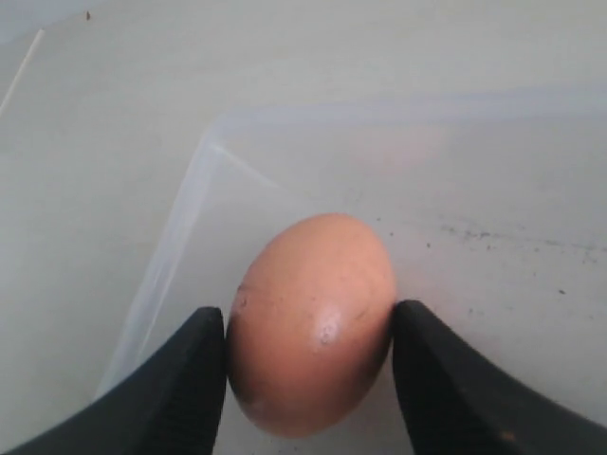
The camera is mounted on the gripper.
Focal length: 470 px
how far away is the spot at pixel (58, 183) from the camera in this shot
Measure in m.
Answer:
0.326 meters
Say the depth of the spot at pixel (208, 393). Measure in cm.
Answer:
10.1 centimeters
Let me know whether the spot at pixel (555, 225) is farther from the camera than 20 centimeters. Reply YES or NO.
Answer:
NO
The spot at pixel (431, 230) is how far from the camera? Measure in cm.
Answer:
14.0 centimeters
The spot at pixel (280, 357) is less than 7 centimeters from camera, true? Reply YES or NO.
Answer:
NO
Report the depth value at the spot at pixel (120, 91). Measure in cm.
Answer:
32.2 centimeters
